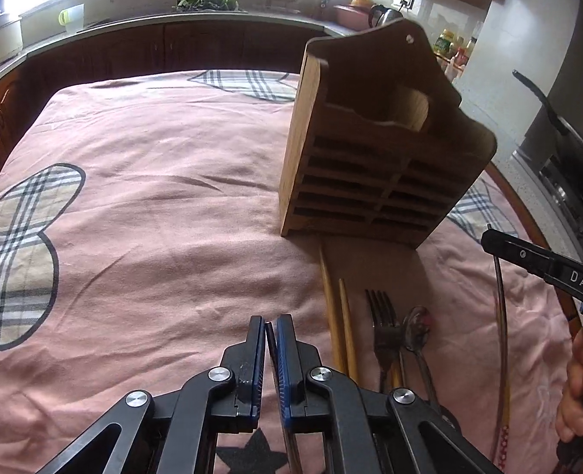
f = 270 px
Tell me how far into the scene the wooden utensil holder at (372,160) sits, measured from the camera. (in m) 0.166 meters
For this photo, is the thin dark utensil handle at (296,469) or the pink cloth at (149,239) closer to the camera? The thin dark utensil handle
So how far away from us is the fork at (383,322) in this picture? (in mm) 190 millimeters
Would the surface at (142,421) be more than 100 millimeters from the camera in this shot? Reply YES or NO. NO
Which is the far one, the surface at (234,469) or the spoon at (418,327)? The spoon at (418,327)
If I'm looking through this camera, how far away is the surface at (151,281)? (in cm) 16.6 centimeters
